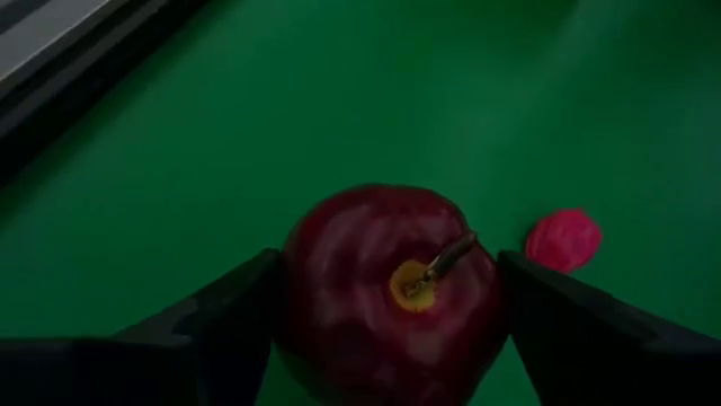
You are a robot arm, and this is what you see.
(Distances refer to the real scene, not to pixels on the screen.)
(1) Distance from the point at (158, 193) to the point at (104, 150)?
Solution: The distance separating the point at (104, 150) and the point at (158, 193) is roughly 33 mm.
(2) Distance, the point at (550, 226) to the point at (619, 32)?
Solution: distance from the point at (550, 226) to the point at (619, 32) is roughly 202 mm
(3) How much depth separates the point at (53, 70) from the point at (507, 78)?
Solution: Subtracting the depth of the point at (53, 70) from that of the point at (507, 78) gives 77 mm.
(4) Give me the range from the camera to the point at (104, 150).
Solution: The z-distance from the camera to the point at (104, 150) is 165 mm.
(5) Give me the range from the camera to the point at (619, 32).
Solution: The picture puts the point at (619, 32) at a depth of 280 mm.
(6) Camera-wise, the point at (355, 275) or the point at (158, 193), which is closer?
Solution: Comparing the point at (355, 275) with the point at (158, 193), the nearer to the camera is the point at (355, 275).
